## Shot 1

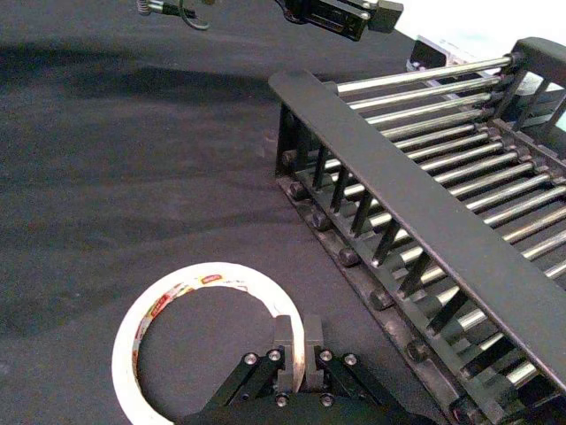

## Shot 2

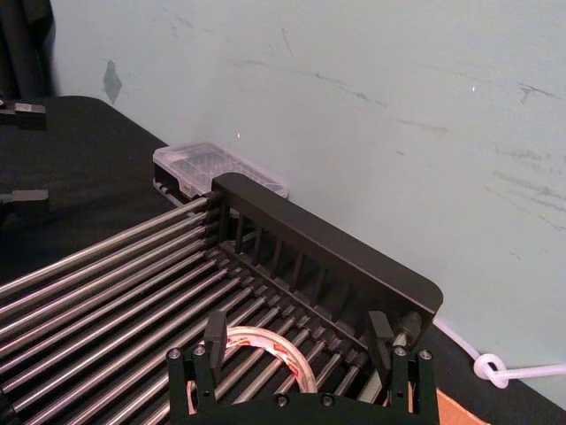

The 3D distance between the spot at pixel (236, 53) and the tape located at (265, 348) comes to 33.2 cm.
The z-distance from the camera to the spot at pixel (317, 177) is 38.7 cm.
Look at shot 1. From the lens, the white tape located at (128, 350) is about 16.6 cm away.
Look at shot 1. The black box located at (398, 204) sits 13.5 cm from the camera.
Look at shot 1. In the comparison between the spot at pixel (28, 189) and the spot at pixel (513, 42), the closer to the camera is the spot at pixel (28, 189).
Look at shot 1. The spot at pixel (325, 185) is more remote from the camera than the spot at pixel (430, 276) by 4.3 cm.
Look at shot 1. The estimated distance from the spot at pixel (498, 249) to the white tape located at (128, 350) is 16.5 cm.
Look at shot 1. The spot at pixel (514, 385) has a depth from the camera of 16.2 cm.
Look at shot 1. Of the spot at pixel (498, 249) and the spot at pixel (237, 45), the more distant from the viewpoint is the spot at pixel (237, 45).
